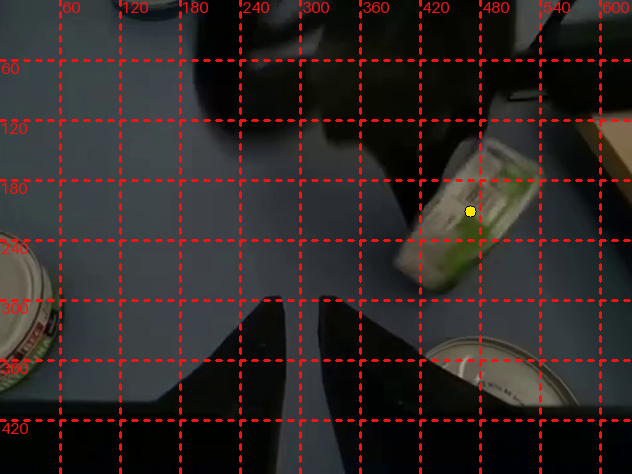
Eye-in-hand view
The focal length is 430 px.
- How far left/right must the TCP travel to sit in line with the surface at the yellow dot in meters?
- Right 0.082 meters
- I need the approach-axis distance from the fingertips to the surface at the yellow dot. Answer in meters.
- About 0.085 meters
